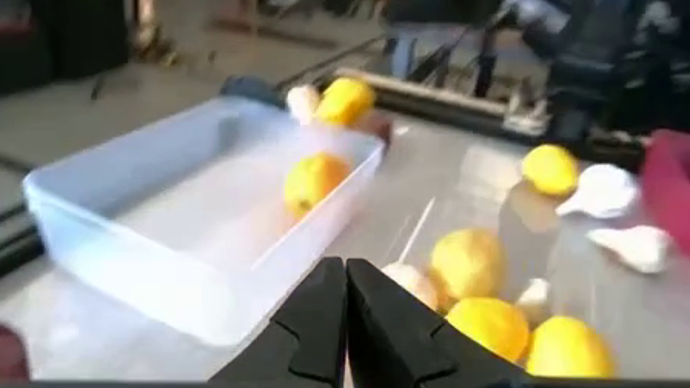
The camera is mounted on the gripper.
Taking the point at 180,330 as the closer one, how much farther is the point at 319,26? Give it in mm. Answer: 4627 millimetres
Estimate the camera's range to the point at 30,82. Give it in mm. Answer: 2956 millimetres
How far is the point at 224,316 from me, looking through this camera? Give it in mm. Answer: 295 millimetres
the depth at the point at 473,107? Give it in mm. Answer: 797 millimetres
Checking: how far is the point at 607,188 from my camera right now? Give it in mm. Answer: 518 millimetres
